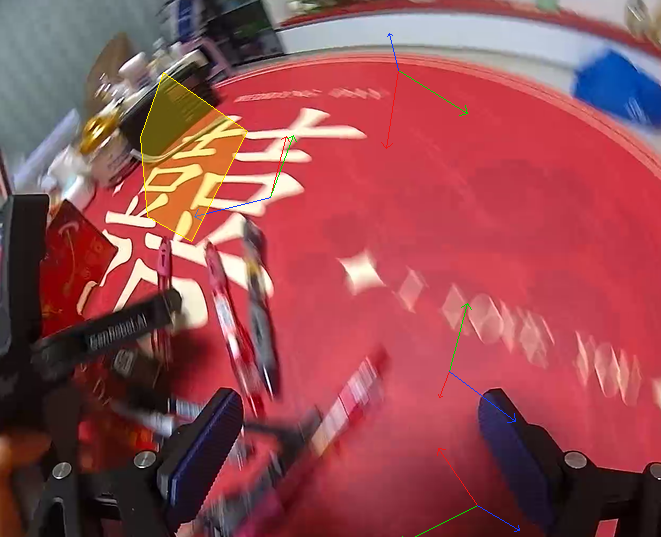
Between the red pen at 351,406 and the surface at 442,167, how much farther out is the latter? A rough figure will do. 76 mm
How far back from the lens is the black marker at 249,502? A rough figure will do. 124 mm
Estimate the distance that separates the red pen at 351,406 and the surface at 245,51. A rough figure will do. 2491 mm
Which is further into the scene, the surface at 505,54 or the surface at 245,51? the surface at 245,51
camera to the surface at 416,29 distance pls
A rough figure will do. 1240 mm
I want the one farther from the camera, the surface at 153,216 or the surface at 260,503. the surface at 153,216
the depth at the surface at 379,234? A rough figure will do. 203 mm
